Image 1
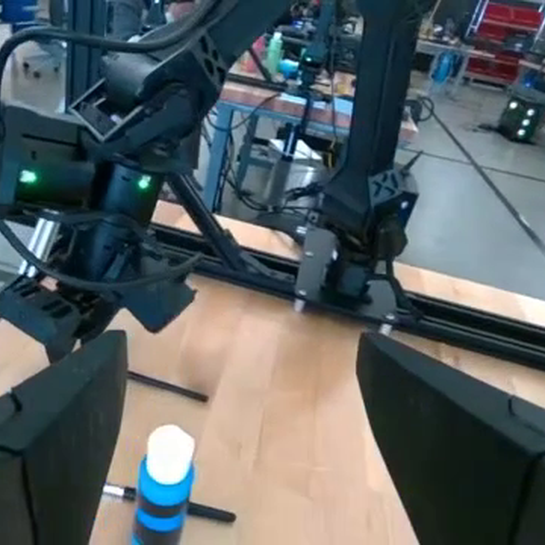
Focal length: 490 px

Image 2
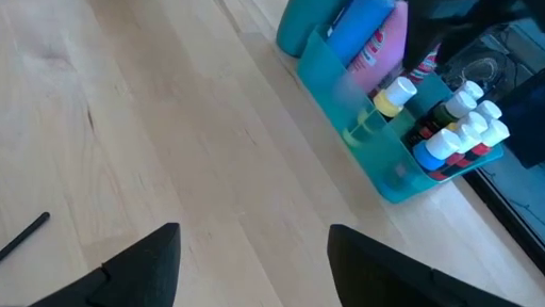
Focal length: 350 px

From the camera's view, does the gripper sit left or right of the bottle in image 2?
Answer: Left
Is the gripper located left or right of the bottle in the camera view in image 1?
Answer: Right
